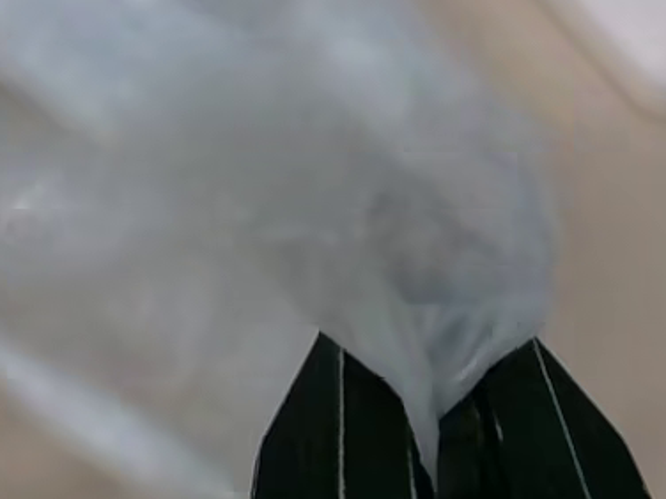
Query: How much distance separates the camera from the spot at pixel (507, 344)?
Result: In this image, the depth of the spot at pixel (507, 344) is roughly 72 mm.
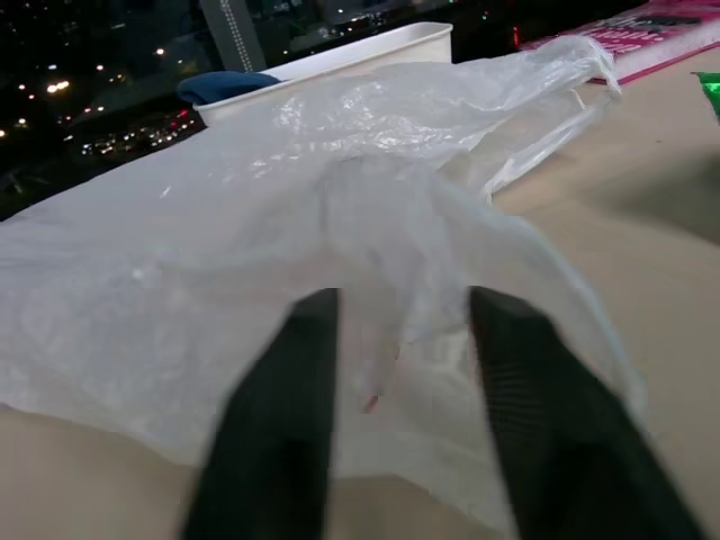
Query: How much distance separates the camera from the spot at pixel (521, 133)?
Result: In this image, the depth of the spot at pixel (521, 133) is roughly 291 mm.
